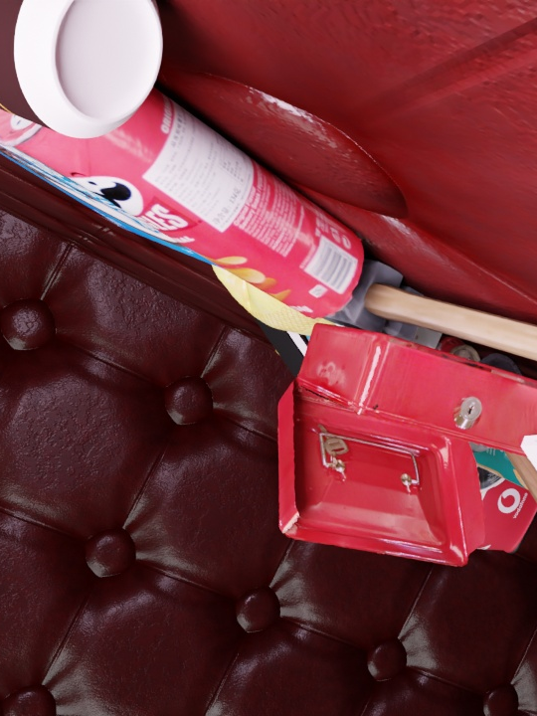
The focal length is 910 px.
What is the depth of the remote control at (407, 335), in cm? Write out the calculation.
Edges: (384, 328), (438, 345)
Physical size across the line of sight ~ 4.9 cm
Apparent size = sqrt((438 - 384)**2 + (345 - 328)**2) = 57 px
Depth = focal length * physical size / apparent size = 910 * 4.9 / 57 = 78.2 cm
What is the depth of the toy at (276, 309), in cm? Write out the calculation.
Edges: (214, 266), (332, 323)
Physical size across the line of sight ~ 11.8 cm
Apparent size = sqrt((332 - 214)**2 + (323 - 266)**2) = 131 px
Depth = focal length * physical size / apparent size = 910 * 11.8 / 131 = 82.0 cm
